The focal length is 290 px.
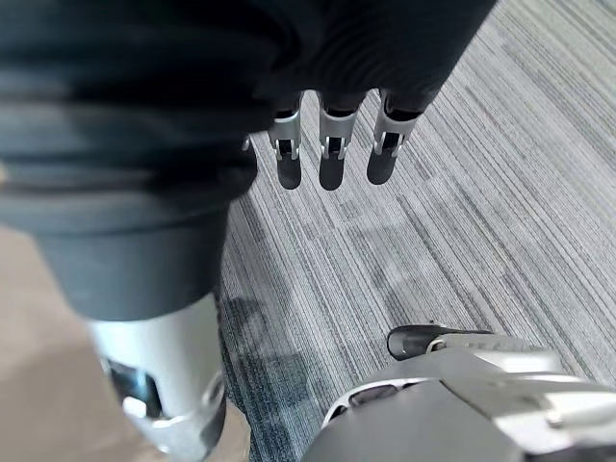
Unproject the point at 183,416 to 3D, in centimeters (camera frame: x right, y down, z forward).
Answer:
(-3.1, 4.6, 7.7)

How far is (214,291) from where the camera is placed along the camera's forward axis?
7.5 cm

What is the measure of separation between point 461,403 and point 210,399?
14.8cm

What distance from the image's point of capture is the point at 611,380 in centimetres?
45.3

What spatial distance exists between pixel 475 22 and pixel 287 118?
0.092 m

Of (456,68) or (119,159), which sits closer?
(119,159)

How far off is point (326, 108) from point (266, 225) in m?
0.482

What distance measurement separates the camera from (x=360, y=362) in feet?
1.717

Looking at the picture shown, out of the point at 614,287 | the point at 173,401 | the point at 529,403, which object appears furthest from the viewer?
the point at 614,287

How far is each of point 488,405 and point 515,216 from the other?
0.497 metres

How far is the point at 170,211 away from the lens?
57 millimetres

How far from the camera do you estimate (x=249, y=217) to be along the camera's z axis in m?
0.625

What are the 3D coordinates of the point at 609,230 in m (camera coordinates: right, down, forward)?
(0.541, -0.021, 0.499)

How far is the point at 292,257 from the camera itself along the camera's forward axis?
23.15 inches

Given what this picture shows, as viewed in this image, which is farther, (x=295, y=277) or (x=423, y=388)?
(x=295, y=277)

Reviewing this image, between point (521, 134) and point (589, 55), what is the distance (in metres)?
0.227

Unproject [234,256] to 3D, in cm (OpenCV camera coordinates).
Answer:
(-13.9, 3.0, 61.0)

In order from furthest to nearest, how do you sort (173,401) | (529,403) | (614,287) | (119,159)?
(614,287) → (529,403) → (173,401) → (119,159)

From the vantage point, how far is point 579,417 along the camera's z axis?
0.459 feet

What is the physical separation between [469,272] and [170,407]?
0.564 m

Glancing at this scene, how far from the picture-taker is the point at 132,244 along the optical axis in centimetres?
5.8

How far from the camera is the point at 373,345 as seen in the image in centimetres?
52.5
